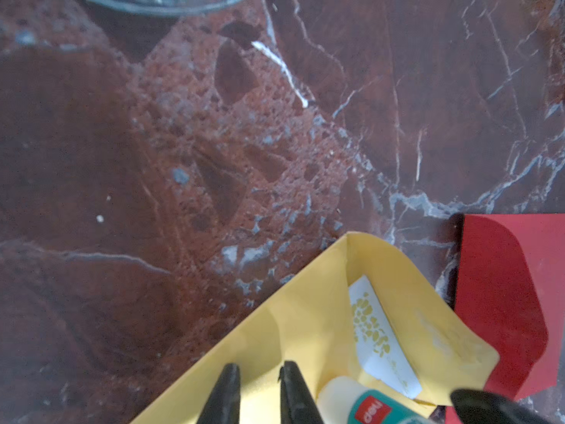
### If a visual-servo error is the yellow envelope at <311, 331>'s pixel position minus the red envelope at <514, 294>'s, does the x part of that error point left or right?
Left.

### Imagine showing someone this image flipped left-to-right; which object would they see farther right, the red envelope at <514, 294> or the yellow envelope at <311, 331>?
The yellow envelope.

